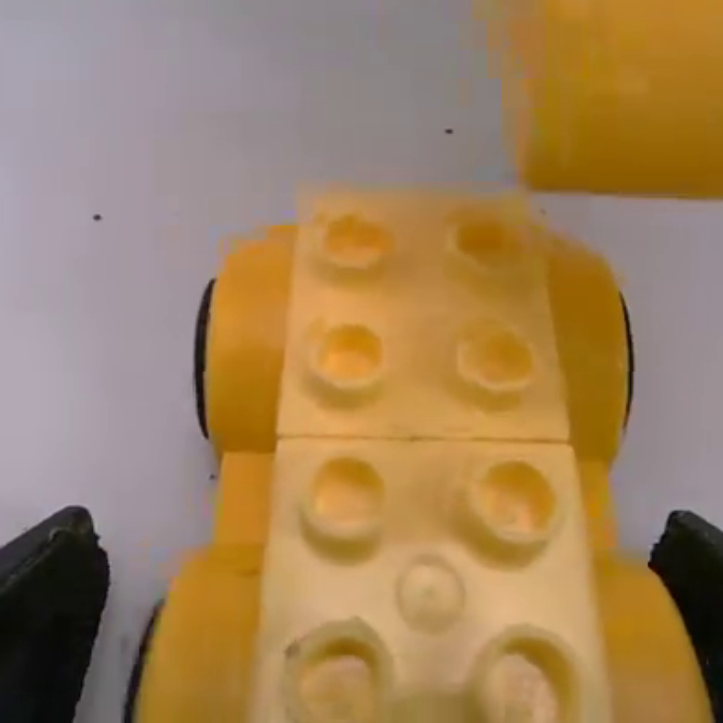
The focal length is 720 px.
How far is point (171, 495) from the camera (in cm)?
11.3
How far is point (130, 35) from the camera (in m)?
0.18
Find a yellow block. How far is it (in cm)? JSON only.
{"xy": [431, 584], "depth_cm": 6.8}
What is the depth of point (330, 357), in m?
0.08
